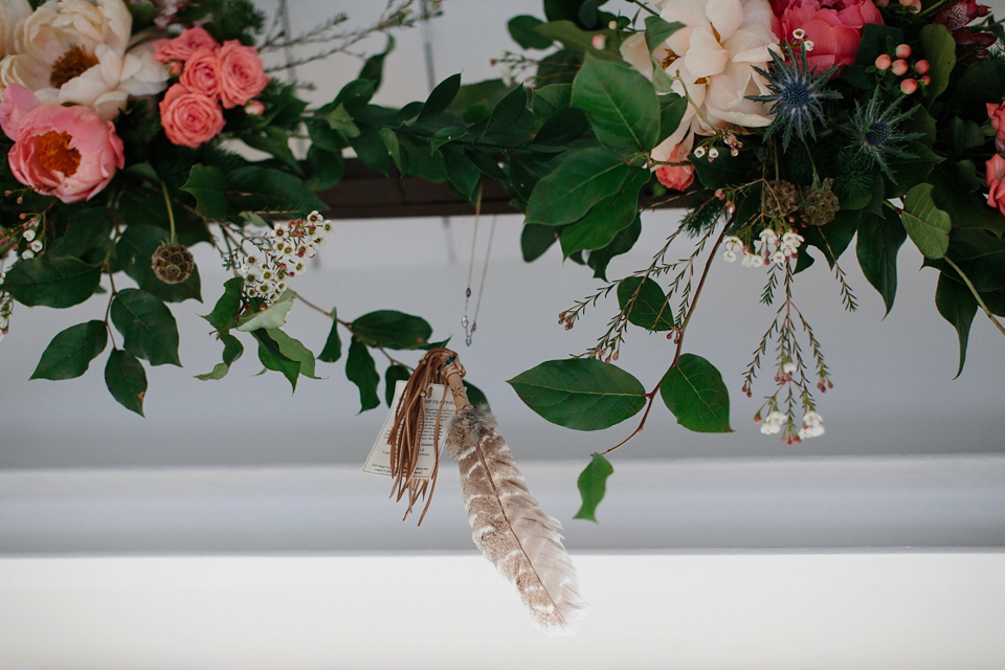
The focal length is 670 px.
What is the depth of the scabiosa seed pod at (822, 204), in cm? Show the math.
Endpoints: (815, 178), (816, 225)
Physical span ≈ 4.1 cm
Span in the image = √((816 − 815)² + (225 − 178)²) = 47 px
Distance = focal length × physical span / span in the image = 670 × 4.1 / 47 = 58.4 cm
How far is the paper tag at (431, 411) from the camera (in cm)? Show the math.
Endpoints: (448, 388), (413, 478)
Physical span ≈ 9.0 cm
Span in the image = √((448 − 413)² + (478 − 388)²) = 97 px
Distance = focal length × physical span / span in the image = 670 × 9.0 / 97 = 62.2 cm
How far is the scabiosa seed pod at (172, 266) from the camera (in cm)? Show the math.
Endpoints: (151, 263), (193, 263)
Physical span ≈ 4.5 cm
Span in the image = 193 − 151 = 42 px
Distance = focal length × physical span / span in the image = 670 × 4.5 / 42 = 71.8 cm
